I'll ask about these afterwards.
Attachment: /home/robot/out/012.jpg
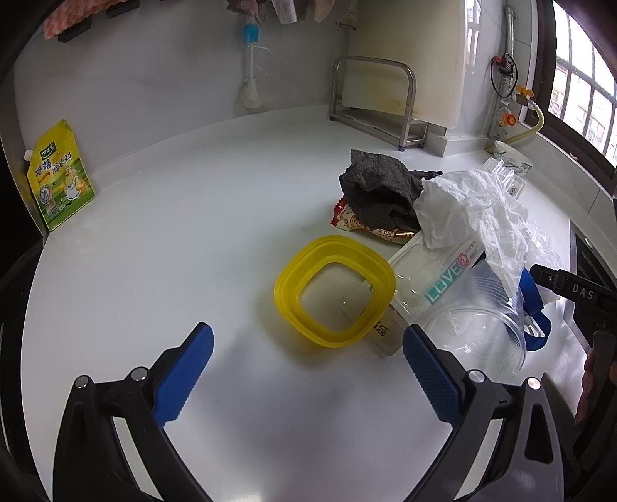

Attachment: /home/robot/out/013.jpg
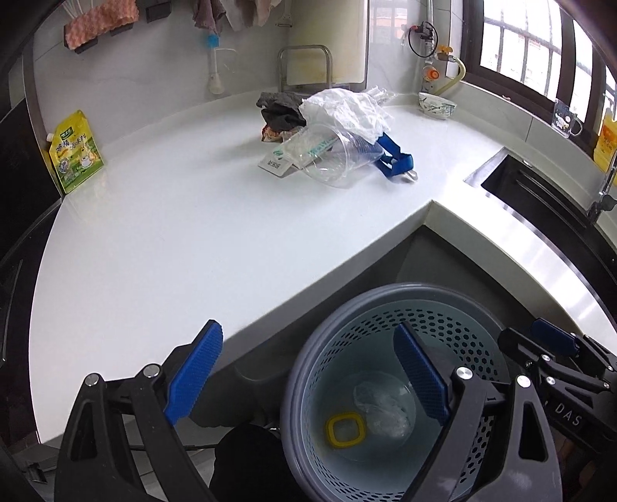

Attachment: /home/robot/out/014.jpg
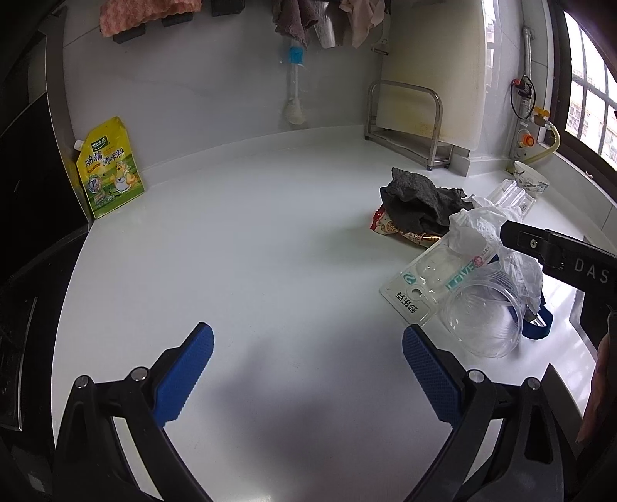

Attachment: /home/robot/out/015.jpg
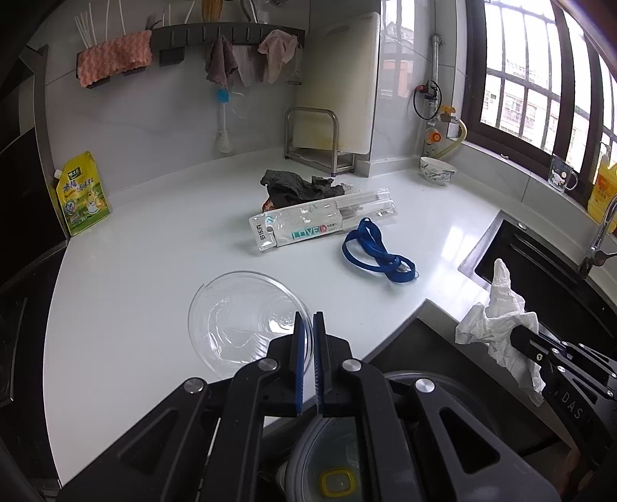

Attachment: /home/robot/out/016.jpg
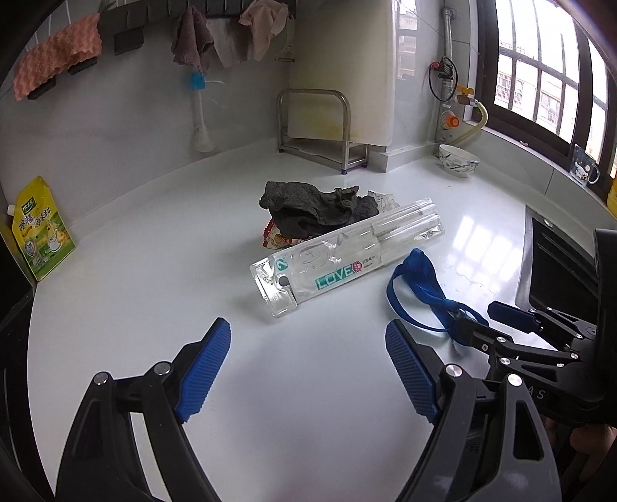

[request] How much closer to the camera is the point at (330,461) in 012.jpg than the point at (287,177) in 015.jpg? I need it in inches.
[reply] 10.0
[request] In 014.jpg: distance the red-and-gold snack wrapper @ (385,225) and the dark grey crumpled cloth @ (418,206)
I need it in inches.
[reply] 1.9
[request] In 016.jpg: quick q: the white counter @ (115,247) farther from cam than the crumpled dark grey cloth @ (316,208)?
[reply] yes
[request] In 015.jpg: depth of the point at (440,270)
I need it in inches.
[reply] 12.0
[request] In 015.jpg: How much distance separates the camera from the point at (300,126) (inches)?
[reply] 23.7
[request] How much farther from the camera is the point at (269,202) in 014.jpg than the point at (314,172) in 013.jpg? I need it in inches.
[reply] 2.1
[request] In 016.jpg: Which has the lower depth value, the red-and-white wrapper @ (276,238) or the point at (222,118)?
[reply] red-and-white wrapper @ (276,238)
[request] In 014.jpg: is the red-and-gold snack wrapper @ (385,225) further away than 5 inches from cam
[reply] yes
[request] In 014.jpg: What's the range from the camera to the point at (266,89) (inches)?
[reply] 15.2
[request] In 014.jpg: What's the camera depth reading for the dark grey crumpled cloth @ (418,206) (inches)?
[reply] 8.2
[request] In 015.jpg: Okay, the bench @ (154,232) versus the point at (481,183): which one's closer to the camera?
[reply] bench @ (154,232)
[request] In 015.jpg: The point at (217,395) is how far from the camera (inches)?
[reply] 2.6
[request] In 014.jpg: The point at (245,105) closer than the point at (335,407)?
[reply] no
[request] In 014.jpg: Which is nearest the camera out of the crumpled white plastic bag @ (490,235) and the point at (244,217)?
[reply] crumpled white plastic bag @ (490,235)
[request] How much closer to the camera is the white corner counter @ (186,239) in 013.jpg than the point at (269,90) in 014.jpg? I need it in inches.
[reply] 7.8
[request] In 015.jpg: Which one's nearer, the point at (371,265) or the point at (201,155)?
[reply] point at (371,265)
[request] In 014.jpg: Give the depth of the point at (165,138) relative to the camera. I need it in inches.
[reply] 14.1
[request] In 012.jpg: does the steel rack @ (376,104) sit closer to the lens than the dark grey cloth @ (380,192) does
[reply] no
